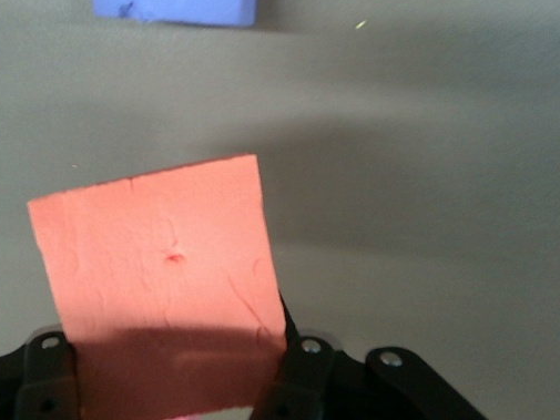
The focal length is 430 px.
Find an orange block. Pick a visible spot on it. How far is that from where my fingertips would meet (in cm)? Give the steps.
Where the fingertips would meet: at (190, 321), depth ≈ 16.4 cm
Orange block: at (159, 262), depth ≈ 10.7 cm
Forward = object depth - fingertip depth = 10.7 - 16.4 = -5.7 cm
Right of the fingertips ≈ -0.4 cm
Down from the fingertips ≈ -3.6 cm
Distance = sqrt(forward^2 + right^2 + down^2) = sqrt((-5.7)^2 + (-0.4)^2 + (-3.6)^2) = 6.8 cm
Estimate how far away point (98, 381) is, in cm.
11.2
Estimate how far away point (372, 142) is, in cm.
23.2
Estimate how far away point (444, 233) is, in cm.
24.0
